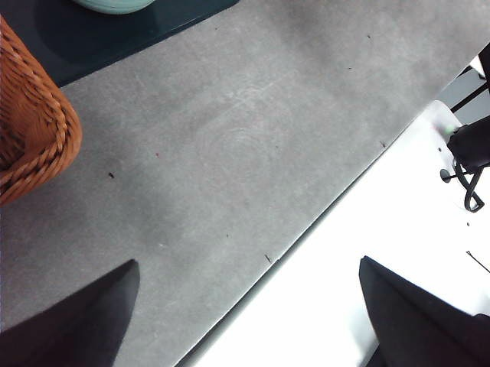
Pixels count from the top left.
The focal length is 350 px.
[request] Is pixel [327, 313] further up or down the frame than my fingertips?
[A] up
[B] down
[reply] B
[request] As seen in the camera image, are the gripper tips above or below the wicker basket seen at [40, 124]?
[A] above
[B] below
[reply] B
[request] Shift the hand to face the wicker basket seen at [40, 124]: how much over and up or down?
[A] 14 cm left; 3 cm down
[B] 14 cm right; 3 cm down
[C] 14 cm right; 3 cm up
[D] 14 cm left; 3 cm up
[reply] D
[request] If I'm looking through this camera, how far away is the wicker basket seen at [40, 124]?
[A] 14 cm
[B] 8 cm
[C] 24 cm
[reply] C
